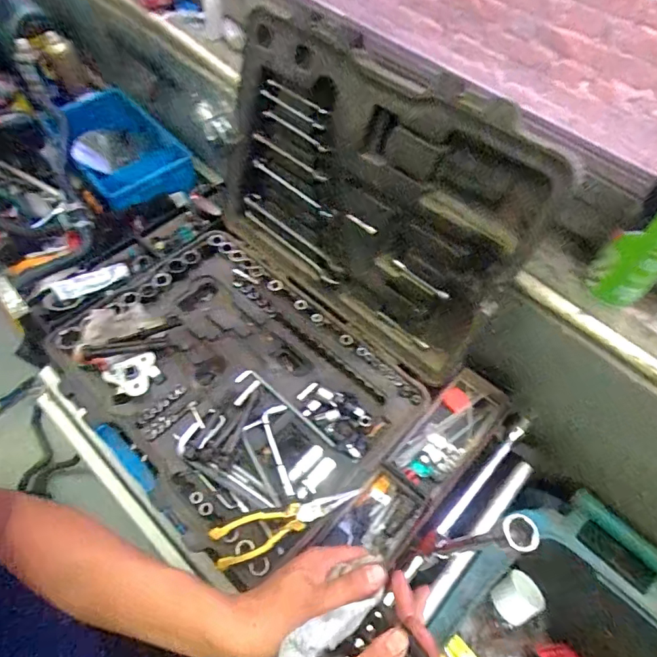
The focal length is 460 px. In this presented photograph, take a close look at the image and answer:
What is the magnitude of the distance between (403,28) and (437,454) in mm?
1947

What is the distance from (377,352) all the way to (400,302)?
0.090 metres

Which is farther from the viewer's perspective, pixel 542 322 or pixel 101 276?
pixel 101 276

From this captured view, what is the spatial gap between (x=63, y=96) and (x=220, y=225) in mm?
550

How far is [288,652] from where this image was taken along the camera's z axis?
33.9 centimetres

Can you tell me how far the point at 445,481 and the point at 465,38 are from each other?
1.714 meters

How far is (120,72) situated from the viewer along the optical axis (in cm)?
103.3

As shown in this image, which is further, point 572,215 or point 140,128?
point 140,128

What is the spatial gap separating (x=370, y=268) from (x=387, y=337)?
0.356ft

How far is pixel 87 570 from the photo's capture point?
384 mm

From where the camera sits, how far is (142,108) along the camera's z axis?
1.073 metres

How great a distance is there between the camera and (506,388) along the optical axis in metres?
0.674

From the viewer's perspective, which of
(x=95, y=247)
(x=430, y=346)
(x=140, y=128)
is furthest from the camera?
(x=140, y=128)

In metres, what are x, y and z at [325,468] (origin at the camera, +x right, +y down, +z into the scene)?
(-0.004, 0.189, 0.617)

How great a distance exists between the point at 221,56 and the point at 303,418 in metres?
0.648

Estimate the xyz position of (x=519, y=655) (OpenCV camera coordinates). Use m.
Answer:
(0.331, 0.568, 0.791)

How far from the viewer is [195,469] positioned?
601 mm

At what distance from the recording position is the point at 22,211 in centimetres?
95.1

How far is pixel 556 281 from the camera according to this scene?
22.24 inches

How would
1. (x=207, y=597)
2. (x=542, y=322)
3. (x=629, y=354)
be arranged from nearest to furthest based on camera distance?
(x=207, y=597)
(x=629, y=354)
(x=542, y=322)

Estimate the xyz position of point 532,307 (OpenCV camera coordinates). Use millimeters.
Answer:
(259, -26, 580)

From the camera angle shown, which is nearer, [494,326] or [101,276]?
[494,326]

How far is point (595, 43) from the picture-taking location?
4.345ft
